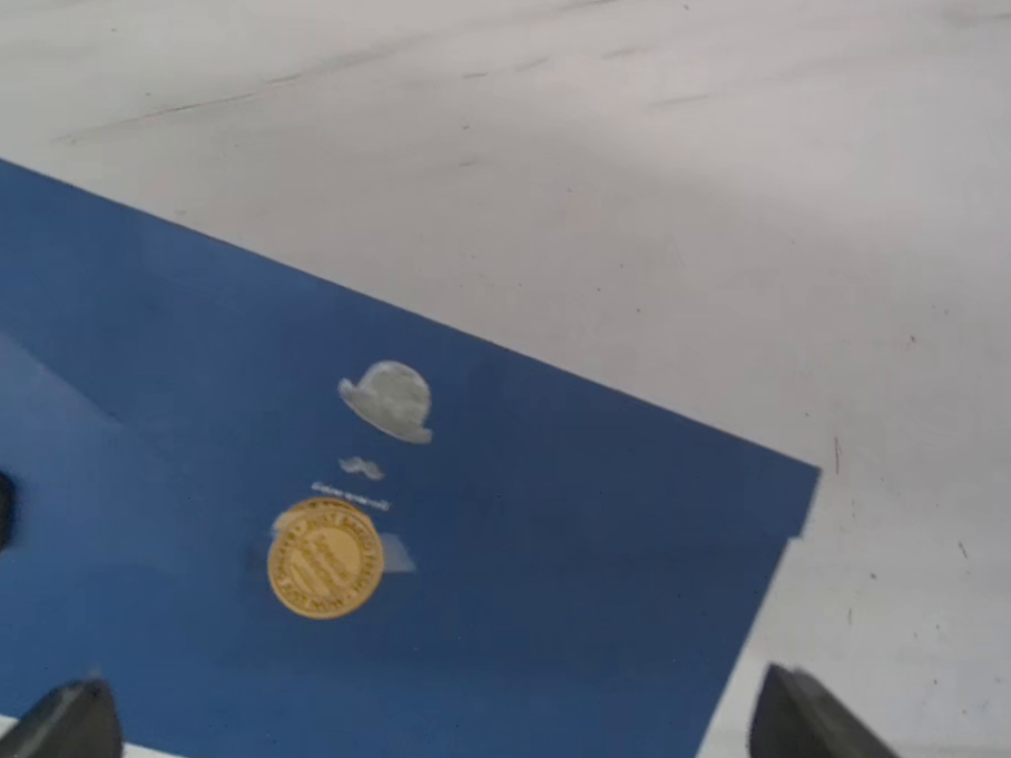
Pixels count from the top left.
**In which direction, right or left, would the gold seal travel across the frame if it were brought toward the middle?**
right

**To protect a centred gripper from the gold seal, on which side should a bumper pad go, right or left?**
left

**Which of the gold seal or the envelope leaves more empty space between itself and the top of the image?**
the gold seal

